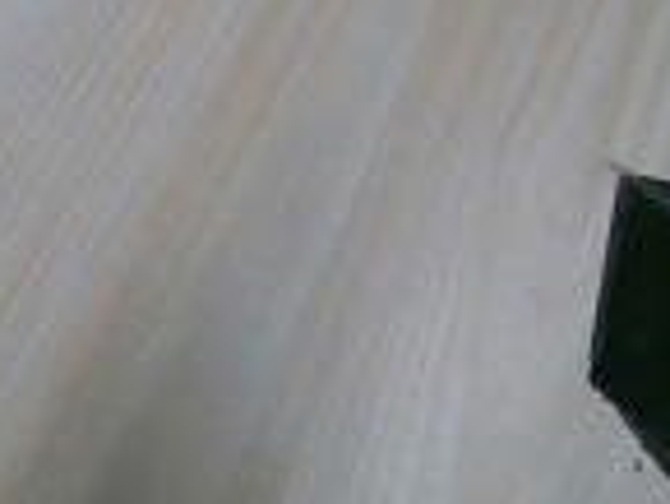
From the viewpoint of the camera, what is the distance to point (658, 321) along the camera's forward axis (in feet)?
0.32

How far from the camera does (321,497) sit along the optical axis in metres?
0.15

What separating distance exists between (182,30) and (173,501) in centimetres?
7.9

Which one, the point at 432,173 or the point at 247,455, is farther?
the point at 432,173

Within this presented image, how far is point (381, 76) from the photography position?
182 mm

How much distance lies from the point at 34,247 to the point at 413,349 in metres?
0.06

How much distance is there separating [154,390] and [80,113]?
47mm

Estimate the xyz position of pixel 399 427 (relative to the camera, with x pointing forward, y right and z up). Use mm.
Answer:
(160, 9, -27)

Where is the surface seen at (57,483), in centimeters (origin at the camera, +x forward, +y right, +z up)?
(14.0, -3.9, -3.3)

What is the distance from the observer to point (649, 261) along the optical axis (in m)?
0.10

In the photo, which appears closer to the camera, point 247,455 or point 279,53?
point 247,455

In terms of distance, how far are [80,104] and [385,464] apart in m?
0.07

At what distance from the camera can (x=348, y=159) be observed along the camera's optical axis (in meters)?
0.17

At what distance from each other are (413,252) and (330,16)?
4.6 cm

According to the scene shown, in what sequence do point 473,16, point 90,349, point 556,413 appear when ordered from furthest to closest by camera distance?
point 473,16, point 556,413, point 90,349

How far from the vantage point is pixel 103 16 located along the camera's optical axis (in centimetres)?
16.7

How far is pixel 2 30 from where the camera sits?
160 mm

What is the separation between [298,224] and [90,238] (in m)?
0.03

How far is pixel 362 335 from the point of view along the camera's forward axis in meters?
0.16

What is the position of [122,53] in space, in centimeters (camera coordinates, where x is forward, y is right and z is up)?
(16.6, -3.6, 3.4)

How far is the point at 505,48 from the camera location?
0.634 ft

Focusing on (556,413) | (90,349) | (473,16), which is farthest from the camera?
(473,16)

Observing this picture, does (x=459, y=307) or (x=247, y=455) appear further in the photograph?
(x=459, y=307)
